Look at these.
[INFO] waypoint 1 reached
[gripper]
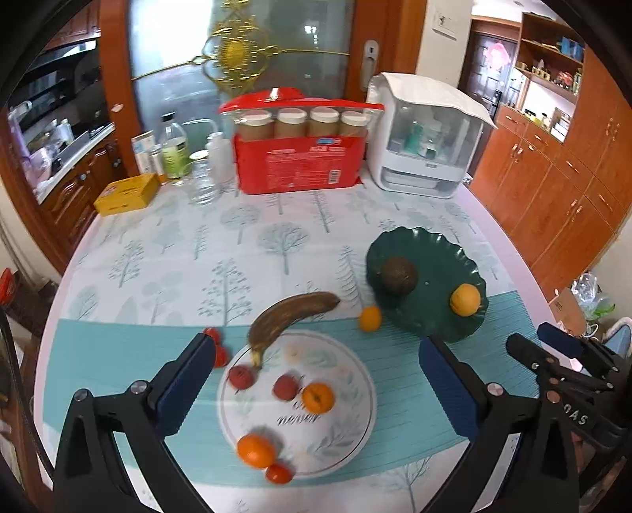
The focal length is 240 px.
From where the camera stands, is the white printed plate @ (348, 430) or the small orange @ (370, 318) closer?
the white printed plate
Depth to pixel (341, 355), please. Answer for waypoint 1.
around 12.4 inches
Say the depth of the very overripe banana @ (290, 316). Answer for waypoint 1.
around 12.5 inches
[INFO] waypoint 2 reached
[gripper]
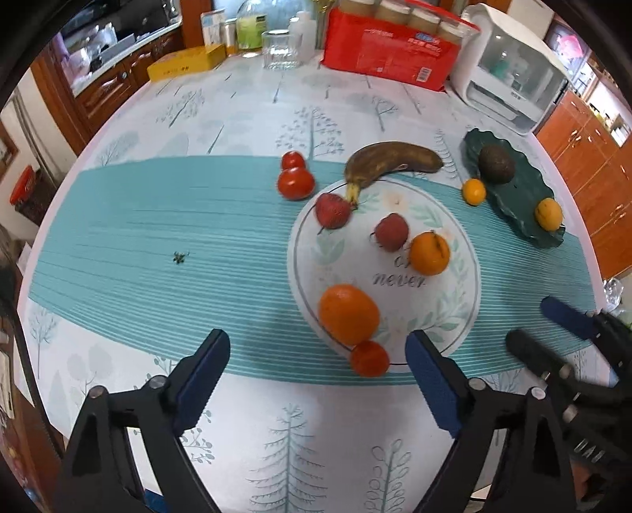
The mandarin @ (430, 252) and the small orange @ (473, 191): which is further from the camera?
the small orange
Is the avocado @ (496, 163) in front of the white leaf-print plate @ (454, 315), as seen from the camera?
no
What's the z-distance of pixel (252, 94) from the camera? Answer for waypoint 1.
around 14.5 inches
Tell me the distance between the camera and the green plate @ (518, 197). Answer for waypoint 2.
around 10.7 inches
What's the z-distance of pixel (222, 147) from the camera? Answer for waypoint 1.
around 19.4 inches
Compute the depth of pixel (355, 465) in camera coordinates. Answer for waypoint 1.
around 8.7 inches
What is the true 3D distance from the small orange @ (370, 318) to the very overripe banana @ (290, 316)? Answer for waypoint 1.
around 4.3 inches
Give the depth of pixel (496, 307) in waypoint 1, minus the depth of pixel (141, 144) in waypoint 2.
4.3 inches
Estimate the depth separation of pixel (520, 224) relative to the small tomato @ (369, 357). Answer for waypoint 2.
around 2.6 inches
